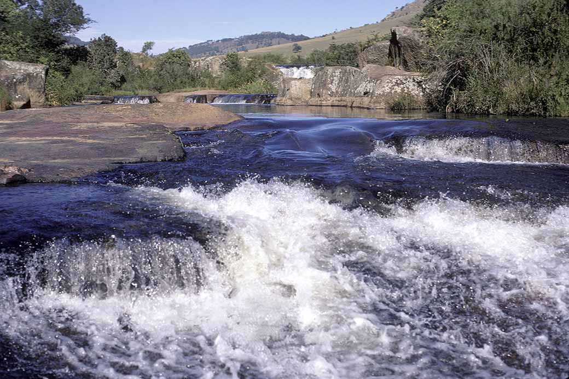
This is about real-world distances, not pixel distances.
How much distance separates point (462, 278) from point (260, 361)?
1.53 metres

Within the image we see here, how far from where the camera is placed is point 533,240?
150 inches

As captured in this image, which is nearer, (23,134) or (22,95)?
(23,134)

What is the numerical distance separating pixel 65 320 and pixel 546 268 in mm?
3034

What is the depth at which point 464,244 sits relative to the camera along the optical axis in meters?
3.76

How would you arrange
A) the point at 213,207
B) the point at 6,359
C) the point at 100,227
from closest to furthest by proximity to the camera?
the point at 6,359, the point at 100,227, the point at 213,207

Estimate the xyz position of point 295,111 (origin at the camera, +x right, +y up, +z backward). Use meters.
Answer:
(0.30, 2.07, -13.37)

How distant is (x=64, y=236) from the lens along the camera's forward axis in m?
3.25

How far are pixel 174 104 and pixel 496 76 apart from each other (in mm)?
6549

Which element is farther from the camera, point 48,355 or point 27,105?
point 27,105

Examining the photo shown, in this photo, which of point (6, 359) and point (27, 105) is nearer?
point (6, 359)

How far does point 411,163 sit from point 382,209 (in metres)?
1.73

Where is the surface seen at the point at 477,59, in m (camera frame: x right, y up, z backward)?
(4.26, 2.85, -11.10)

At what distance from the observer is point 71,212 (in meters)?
3.70

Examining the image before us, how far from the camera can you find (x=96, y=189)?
4.45 metres

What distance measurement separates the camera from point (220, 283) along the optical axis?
3277 mm

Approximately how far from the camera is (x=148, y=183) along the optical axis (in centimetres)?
479

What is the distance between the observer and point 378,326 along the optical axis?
2764 millimetres

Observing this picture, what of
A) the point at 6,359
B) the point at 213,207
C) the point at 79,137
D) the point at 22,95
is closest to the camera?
the point at 6,359

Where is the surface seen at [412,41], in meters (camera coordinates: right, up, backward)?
(4.22, 4.90, -16.66)

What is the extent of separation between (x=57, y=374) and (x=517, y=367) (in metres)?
2.16

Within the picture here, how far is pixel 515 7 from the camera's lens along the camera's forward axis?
11.2 meters

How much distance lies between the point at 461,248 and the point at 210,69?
31141 millimetres
